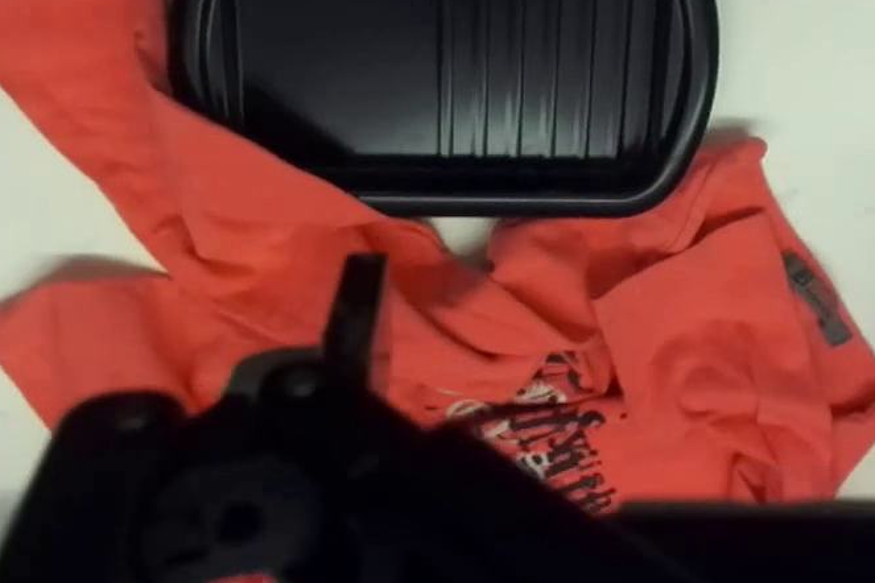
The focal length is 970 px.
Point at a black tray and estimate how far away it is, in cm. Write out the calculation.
Pixel: (347, 41)
Edge pixels: (171, 53), (718, 61)
Size in the image = √((718 - 171)² + (61 - 53)²) = 547 px
Physical size ≈ 25.6 cm
Depth = focal length · physical size / size in the image = 970 · 25.6 / 547 = 45.4 cm
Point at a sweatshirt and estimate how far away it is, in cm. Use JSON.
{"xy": [704, 322], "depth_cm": 50.9}
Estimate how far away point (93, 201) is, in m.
0.505
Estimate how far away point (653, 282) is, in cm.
49.4
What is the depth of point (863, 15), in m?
0.480
